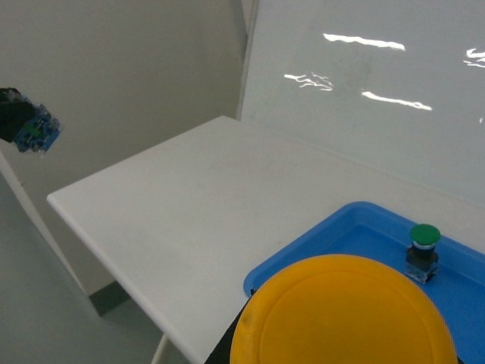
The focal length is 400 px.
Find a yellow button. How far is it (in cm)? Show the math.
Location: (344, 361)
Edges: (231, 352), (454, 352)
Span in the image = 454 - 231 = 223 px
True span ~ 3.9 cm
Distance = focal length * true span / span in the image = 400 * 3.9 / 223 = 7.0 cm
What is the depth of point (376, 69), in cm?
76.0
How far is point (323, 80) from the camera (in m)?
0.854
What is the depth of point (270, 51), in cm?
94.7
